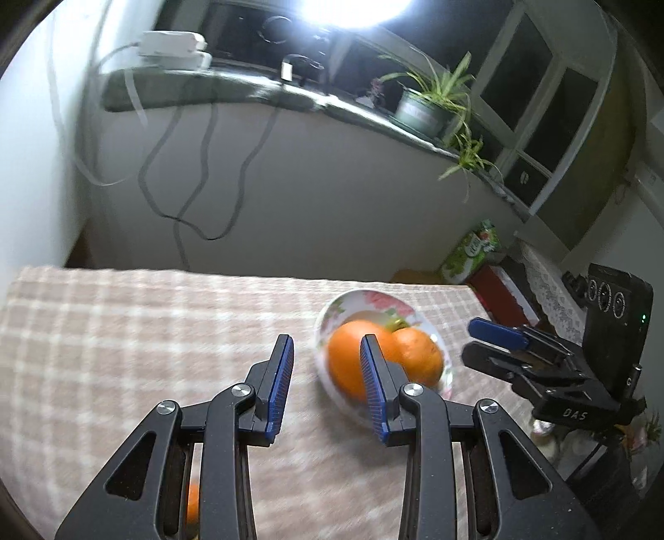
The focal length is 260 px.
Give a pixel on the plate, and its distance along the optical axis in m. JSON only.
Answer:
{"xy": [332, 312], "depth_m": 0.275}

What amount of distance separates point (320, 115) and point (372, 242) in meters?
0.419

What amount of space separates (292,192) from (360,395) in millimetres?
457

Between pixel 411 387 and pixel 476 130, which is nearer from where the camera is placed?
pixel 411 387

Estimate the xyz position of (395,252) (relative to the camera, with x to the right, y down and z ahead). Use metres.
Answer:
(0.225, -0.078, 0.825)

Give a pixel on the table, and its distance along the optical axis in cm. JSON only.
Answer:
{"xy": [124, 332], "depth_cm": 18.7}

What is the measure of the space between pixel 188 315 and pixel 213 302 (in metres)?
0.033

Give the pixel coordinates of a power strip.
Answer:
(174, 48)

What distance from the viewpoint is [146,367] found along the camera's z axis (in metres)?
0.179

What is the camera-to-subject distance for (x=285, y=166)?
0.487 meters

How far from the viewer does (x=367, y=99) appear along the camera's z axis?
928mm

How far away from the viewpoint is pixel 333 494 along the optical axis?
16.4 cm

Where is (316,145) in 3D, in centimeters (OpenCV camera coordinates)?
(-2.3, -26.4, 47.2)

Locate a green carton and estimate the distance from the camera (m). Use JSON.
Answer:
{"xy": [473, 251], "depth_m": 0.856}

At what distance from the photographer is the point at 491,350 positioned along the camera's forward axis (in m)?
0.140

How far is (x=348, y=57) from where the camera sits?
34.43 inches

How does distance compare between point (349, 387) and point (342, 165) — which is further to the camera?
point (342, 165)

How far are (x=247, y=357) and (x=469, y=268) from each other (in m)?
0.899

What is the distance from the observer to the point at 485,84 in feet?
3.476

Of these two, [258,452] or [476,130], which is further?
[476,130]

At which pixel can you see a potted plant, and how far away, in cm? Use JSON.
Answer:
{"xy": [423, 108], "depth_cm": 51.8}

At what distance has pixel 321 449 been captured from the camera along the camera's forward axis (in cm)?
19.5
